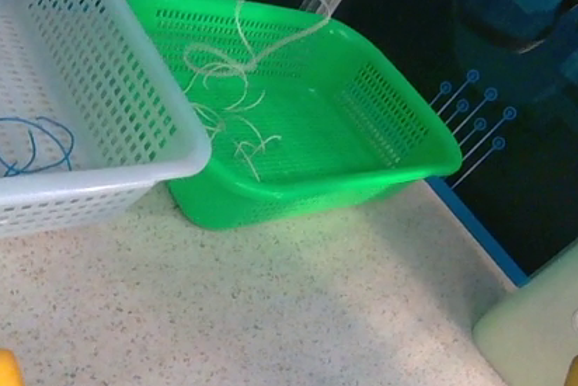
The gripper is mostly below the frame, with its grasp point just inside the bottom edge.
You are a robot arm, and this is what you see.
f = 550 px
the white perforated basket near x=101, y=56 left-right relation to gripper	left
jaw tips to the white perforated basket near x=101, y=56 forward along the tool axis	0.39 m
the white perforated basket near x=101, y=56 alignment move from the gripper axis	0.16 m to the left, then 0.04 m down
